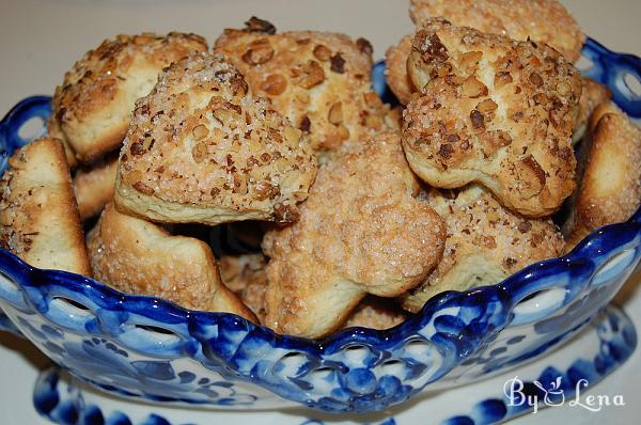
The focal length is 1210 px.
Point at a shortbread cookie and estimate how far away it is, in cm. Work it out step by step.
Location: (350, 239)
Edge pixels: (278, 331), (408, 167)
Span in pixels = sqrt((408 - 278)^2 + (331 - 167)^2) = 209 px
Physical span: about 6.3 cm
Distance from the camera = focal length * physical span / span in pixels = 1210 * 6.3 / 209 = 36.5 cm
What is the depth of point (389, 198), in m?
0.365
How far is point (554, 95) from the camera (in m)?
0.363
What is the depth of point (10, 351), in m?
0.432
